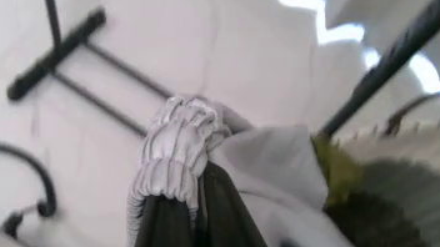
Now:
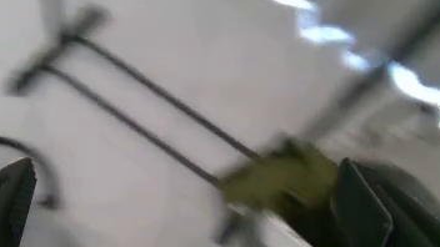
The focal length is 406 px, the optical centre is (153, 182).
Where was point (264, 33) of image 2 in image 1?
[273, 31]
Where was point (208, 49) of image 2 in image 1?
[214, 49]
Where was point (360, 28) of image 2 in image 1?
[375, 22]
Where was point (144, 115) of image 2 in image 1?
[147, 118]
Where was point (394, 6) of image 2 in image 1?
out of view
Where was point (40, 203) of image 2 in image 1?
[37, 212]
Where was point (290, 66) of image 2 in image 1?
[302, 65]
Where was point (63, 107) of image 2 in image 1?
[62, 112]
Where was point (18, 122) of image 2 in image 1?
[15, 129]
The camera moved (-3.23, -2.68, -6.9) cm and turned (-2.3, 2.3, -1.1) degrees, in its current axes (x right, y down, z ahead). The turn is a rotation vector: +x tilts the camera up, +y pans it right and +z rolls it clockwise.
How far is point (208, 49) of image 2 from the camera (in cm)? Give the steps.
Match in image 1: (214, 49)
Lens distortion: small
With the camera's turn undone = (214, 49) rotated by (2.3, -2.3, 1.1) degrees = (201, 33)
Parallax in y = 33 - 49 = -16 px
Pixels from centre = 33 - 182 = -149 px
Depth = (focal length * move down - pixels from centre * move ahead) / parallax = (406 * (-2.68) - (-149) * (-6.9)) / (-16) = (-1088.08 - 1028.1) / (-16) = -2116.18 / (-16) = 132.3 cm
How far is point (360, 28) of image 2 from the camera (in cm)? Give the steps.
Match in image 1: (375, 22)
Lens distortion: small
With the camera's turn undone = (375, 22) rotated by (2.3, -2.3, 1.1) degrees = (361, 11)
Parallax in y = 11 - 28 = -17 px
Pixels from centre = 11 - 182 = -171 px
Depth = (focal length * move down - pixels from centre * move ahead) / parallax = (406 * (-2.68) - (-171) * (-6.9)) / (-17) = (-1088.08 - 1179.9) / (-17) = -2267.98 / (-17) = 133.4 cm
